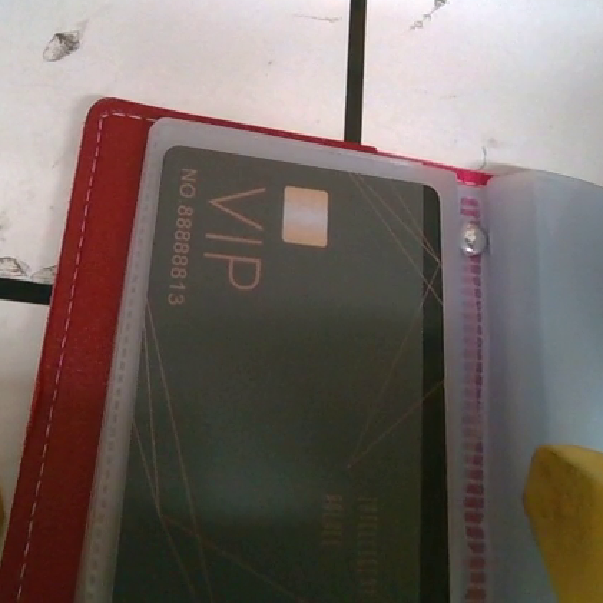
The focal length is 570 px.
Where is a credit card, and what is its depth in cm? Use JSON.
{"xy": [285, 483], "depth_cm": 9.1}
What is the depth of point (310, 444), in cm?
9.3
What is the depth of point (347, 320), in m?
0.10
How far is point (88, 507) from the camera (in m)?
0.09
